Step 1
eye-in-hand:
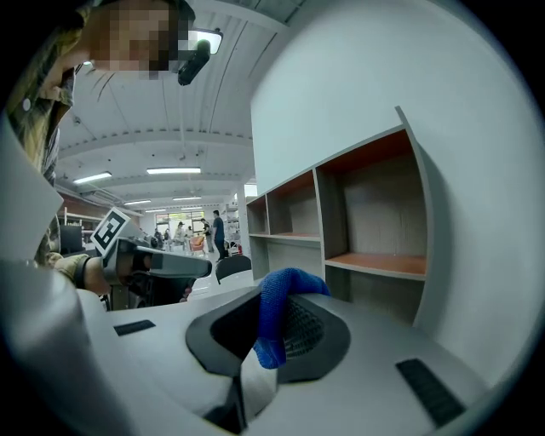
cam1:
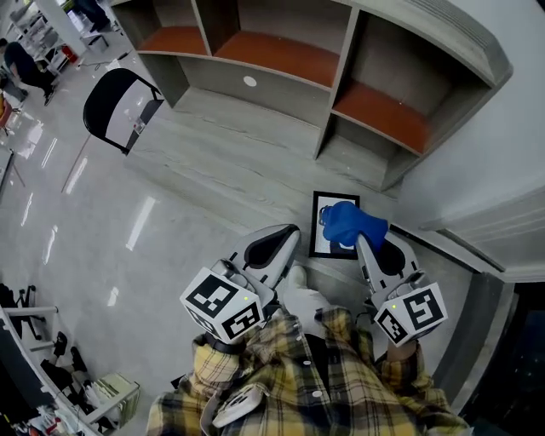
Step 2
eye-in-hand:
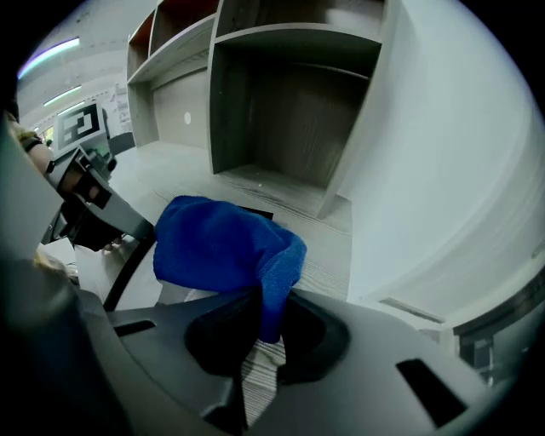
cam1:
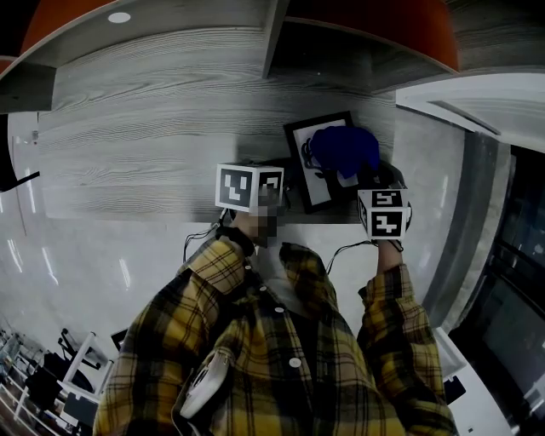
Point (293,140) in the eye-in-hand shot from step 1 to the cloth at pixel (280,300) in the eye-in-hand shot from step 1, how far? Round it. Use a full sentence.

The direct distance between point (293,140) in the eye-in-hand shot from step 1 and the cloth at pixel (280,300) in the eye-in-hand shot from step 1 works out to 29 inches.

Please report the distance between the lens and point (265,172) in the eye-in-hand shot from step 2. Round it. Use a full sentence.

The z-distance from the camera to point (265,172) in the eye-in-hand shot from step 2 is 13 inches.

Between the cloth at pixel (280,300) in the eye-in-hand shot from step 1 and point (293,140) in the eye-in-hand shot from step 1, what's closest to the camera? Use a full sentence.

When the cloth at pixel (280,300) in the eye-in-hand shot from step 1 and point (293,140) in the eye-in-hand shot from step 1 are compared by distance to the camera, the closer is the cloth at pixel (280,300) in the eye-in-hand shot from step 1.

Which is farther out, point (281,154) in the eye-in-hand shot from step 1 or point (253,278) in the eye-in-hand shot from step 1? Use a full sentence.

Of the pair point (281,154) in the eye-in-hand shot from step 1 and point (253,278) in the eye-in-hand shot from step 1, the one farther out is point (253,278) in the eye-in-hand shot from step 1.

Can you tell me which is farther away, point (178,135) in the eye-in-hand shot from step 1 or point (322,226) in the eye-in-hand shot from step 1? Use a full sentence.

Between point (178,135) in the eye-in-hand shot from step 1 and point (322,226) in the eye-in-hand shot from step 1, the more distant from the lens is point (178,135) in the eye-in-hand shot from step 1.

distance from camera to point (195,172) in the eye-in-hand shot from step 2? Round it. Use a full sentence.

In camera coordinates, point (195,172) in the eye-in-hand shot from step 2 has a depth of 11 inches.

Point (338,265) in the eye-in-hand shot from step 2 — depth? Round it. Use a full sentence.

Relative to the camera, point (338,265) in the eye-in-hand shot from step 2 sits at a depth of 6 inches.

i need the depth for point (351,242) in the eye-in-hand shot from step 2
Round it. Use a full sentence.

From where the picture was taken, point (351,242) in the eye-in-hand shot from step 2 is about 8 inches away.

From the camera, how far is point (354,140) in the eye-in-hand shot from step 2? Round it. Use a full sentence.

Looking through the camera, point (354,140) in the eye-in-hand shot from step 2 is about 5 inches away.

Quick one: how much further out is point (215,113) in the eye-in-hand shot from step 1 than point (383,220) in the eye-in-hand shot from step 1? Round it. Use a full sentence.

How much farther point (215,113) in the eye-in-hand shot from step 1 is than point (383,220) in the eye-in-hand shot from step 1 from the camera: 53 inches.

